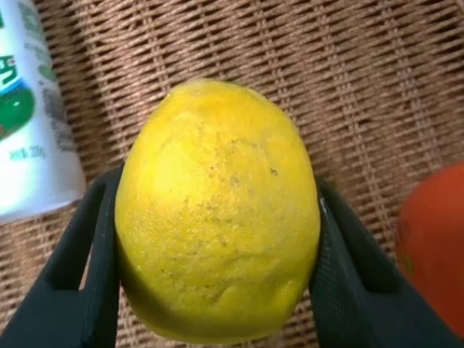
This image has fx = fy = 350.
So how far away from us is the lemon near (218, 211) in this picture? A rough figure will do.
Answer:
3 in, roughly.
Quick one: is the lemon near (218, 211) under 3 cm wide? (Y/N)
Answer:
N
